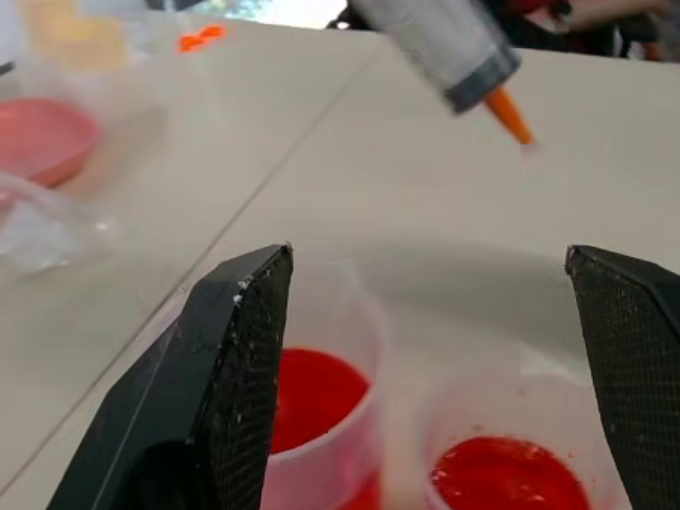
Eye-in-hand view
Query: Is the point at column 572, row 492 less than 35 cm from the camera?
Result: Yes
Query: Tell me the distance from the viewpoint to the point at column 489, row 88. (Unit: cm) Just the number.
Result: 19.9
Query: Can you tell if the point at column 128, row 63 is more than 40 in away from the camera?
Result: No
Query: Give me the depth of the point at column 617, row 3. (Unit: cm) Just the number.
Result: 101.4
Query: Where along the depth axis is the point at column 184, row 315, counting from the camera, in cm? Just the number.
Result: 7.5
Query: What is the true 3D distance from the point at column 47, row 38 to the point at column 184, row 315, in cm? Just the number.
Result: 58.8
